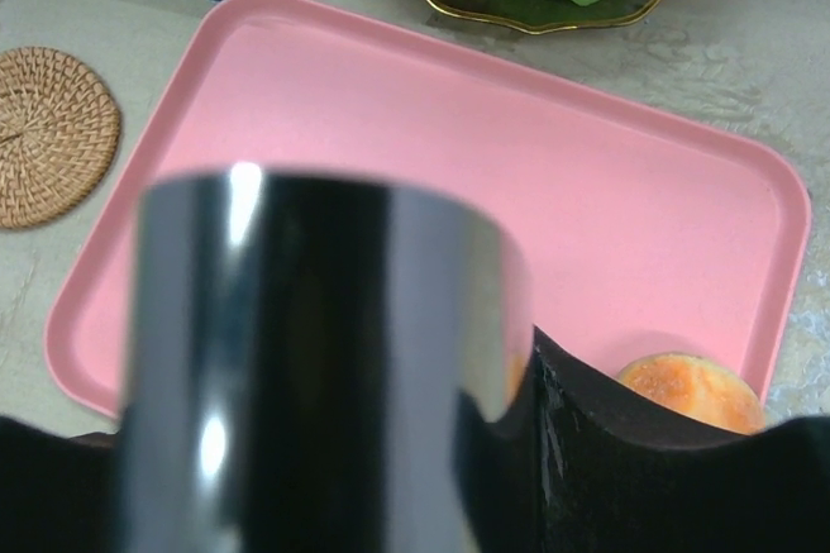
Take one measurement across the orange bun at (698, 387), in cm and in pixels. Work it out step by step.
Actual size ≈ 5.1 cm
Opposite edges: (635, 360), (764, 416)
Size in pixels = √((764 - 635)² + (416 - 360)²) = 141 px
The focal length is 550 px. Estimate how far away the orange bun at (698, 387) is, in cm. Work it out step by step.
Depth = focal length × actual size / size in pixels = 550 × 5.1 / 141 = 19.9 cm
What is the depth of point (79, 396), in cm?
24.6
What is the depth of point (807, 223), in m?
0.238
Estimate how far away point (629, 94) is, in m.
0.271
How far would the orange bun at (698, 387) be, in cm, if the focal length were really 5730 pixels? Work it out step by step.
Depth = focal length × actual size / size in pixels = 5730 × 5.1 / 141 = 207.3 cm
